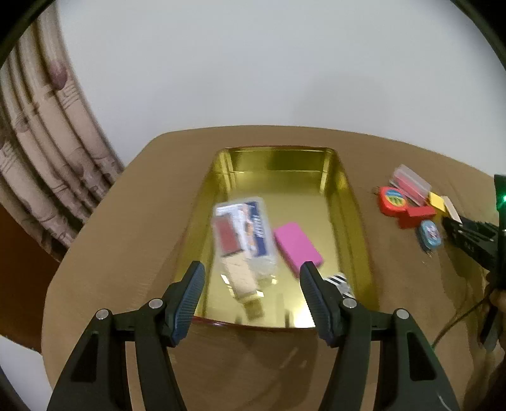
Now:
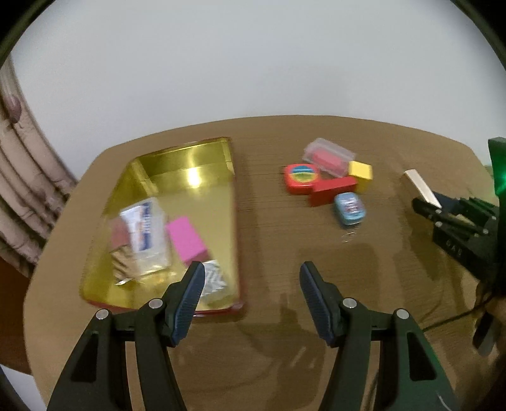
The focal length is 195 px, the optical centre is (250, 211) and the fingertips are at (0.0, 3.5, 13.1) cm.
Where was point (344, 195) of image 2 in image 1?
[426, 222]
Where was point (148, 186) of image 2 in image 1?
[229, 181]
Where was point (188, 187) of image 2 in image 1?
[276, 190]
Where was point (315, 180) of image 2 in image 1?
[405, 206]
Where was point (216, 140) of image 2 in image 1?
[321, 149]
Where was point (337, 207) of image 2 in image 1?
[422, 232]
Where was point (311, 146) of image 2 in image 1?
[397, 172]
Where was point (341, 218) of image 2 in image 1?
[425, 242]
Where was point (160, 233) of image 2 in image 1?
[271, 238]
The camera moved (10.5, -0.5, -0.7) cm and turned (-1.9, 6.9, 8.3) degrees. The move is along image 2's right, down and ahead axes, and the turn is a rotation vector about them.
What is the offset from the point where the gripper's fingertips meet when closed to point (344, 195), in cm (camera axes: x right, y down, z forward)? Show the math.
Match in image 1: (426, 222)
Lens distortion: too large to triangulate
Depth by eye ~ 22.3 cm
Right of the camera ~ 11.7 cm
Down from the camera ~ -2.1 cm
Offset = (right, down, depth) - fingertips = (11.7, -2.1, 22.3) - (0.0, 3.5, 13.1) = (11.7, -5.6, 9.2) cm
Is that point where the fingertips would close? no
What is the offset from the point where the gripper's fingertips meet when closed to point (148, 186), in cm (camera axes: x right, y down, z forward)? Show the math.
Match in image 1: (229, 181)
Lens distortion: too large to triangulate
Depth by eye ~ 29.6 cm
Right of the camera ~ -17.5 cm
Down from the camera ~ -4.3 cm
Offset = (right, down, depth) - fingertips = (-17.5, -4.3, 29.6) - (0.0, 3.5, 13.1) = (-17.5, -7.8, 16.5) cm
Is that point where the fingertips would close? no
